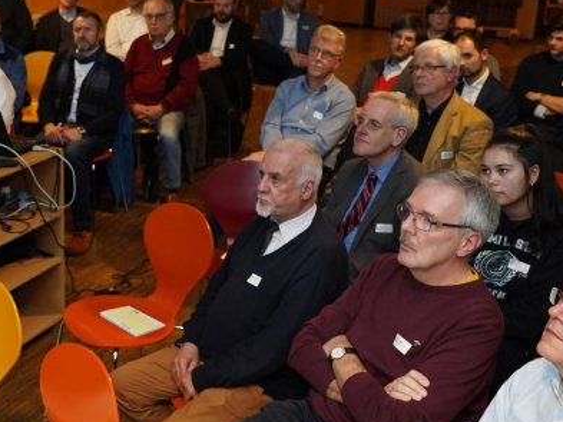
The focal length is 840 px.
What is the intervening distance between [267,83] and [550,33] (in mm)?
2566

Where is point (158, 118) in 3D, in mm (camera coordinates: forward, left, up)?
(6137, 907, 687)

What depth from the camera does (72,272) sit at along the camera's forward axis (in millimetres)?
5018

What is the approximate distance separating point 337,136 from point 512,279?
81.7 inches

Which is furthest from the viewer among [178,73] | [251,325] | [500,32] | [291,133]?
[500,32]

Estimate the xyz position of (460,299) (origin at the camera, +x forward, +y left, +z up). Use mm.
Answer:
(2575, -510, -257)

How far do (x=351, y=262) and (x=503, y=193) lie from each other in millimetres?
681

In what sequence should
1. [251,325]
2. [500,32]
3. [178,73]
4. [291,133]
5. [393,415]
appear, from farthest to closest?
[500,32] > [178,73] > [291,133] > [251,325] > [393,415]

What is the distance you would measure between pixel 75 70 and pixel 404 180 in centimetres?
286

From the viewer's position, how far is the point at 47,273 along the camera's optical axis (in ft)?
13.9

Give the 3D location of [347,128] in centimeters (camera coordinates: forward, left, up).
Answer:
(512, -38, 50)

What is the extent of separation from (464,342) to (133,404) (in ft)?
3.99

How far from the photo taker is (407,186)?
144 inches

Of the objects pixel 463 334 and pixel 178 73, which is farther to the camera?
pixel 178 73

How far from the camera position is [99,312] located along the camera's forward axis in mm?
3538

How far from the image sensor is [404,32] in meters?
5.95

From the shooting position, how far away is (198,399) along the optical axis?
286 centimetres

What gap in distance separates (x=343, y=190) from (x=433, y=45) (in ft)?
3.21

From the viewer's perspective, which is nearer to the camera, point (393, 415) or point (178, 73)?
point (393, 415)

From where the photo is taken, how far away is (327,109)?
5.09 metres

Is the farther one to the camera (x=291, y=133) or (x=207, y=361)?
(x=291, y=133)

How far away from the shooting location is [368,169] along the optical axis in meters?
3.88

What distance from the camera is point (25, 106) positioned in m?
6.43
